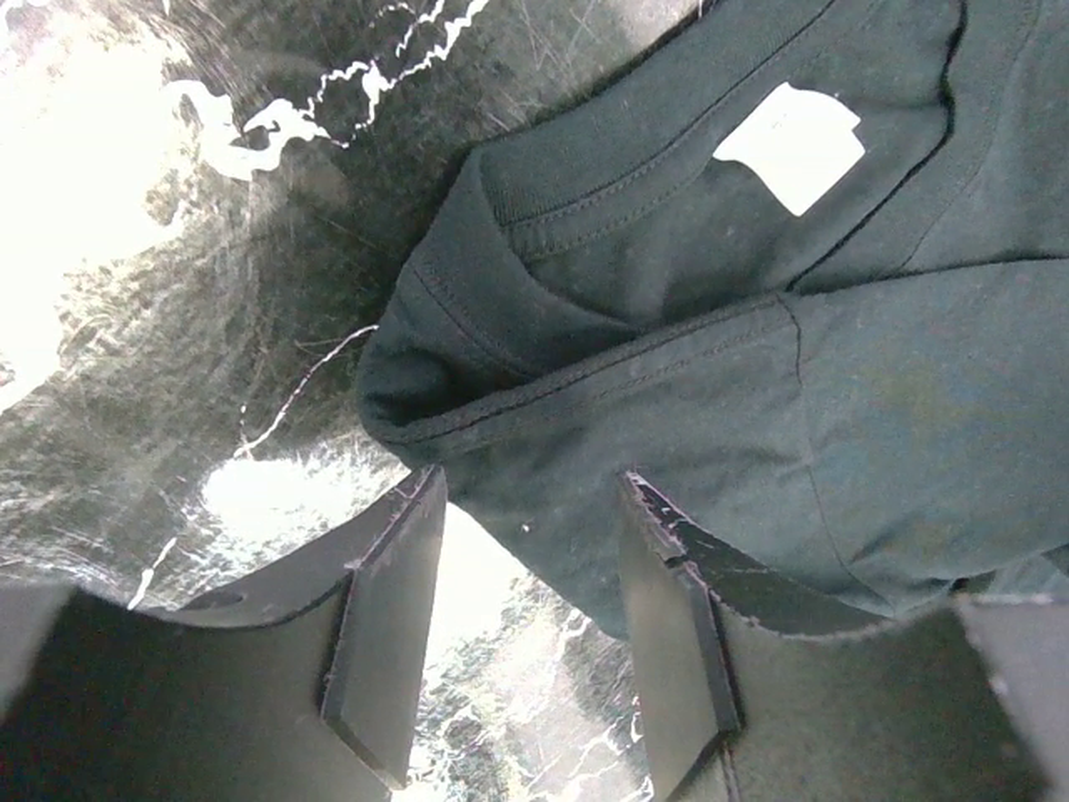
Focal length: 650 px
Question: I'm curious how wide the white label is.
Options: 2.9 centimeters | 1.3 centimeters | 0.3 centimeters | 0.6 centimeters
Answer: 2.9 centimeters

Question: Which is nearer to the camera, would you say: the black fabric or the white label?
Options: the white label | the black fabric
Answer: the white label

